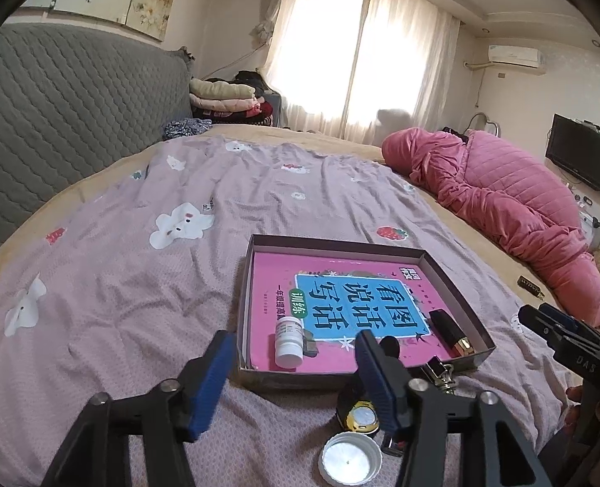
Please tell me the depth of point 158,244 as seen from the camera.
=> 350mm
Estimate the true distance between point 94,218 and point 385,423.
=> 516mm
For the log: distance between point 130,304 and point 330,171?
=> 715mm
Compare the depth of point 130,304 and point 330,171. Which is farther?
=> Point 330,171
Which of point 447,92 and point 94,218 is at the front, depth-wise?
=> Point 94,218
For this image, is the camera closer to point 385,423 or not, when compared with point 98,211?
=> Yes
